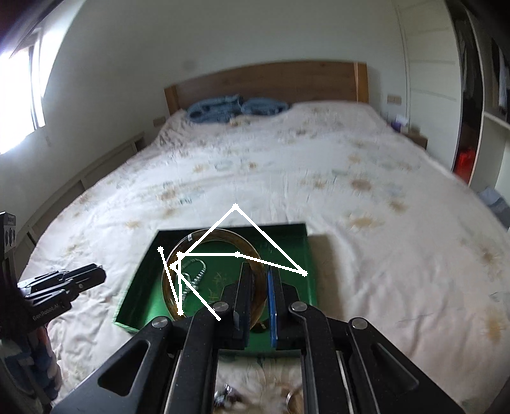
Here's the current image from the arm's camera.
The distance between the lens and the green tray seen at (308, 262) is 29.1 cm.
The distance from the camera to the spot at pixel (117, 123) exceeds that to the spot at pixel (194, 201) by 89.2 cm.
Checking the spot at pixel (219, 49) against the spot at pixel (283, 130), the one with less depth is the spot at pixel (283, 130).
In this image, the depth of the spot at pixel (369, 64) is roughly 115.5 cm.
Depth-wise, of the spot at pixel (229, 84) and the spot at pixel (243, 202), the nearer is the spot at pixel (243, 202).
